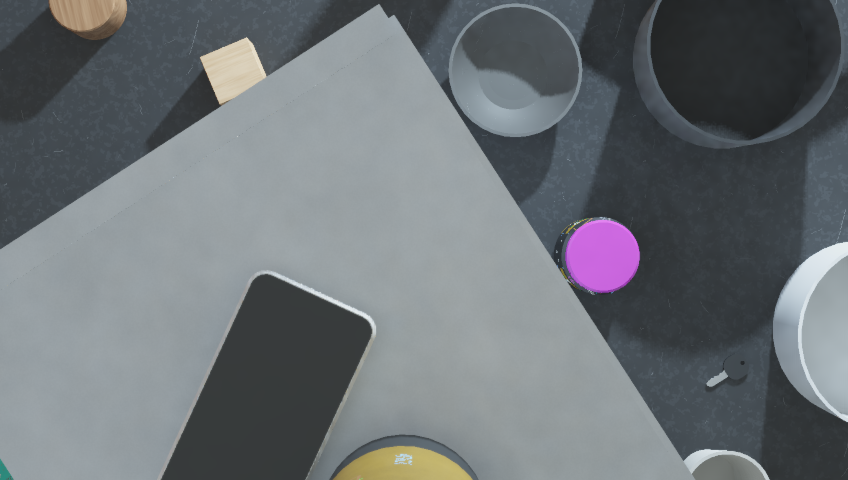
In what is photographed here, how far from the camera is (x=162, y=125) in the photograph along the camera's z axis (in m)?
1.271

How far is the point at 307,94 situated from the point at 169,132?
0.587m

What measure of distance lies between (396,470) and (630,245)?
611 millimetres

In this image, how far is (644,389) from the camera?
127.2 centimetres

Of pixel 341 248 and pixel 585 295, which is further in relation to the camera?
pixel 585 295

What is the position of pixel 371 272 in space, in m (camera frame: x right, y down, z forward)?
(-0.027, 0.017, 0.712)

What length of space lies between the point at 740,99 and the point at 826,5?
12.2cm

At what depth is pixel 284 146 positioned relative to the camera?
2.335 feet

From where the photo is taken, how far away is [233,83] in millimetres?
1226

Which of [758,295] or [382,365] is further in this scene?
[758,295]

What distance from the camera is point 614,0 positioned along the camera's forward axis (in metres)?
1.271

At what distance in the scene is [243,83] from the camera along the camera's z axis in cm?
122.6

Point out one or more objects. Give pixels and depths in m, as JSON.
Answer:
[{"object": "jar", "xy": [597, 255], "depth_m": 1.174}, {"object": "bowl", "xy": [515, 70], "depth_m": 1.267}]

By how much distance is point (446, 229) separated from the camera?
2.335 feet

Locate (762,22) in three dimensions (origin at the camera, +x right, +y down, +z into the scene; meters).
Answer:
(0.313, -0.201, 1.267)

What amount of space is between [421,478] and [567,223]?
707 millimetres

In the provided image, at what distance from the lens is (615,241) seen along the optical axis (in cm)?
117.4
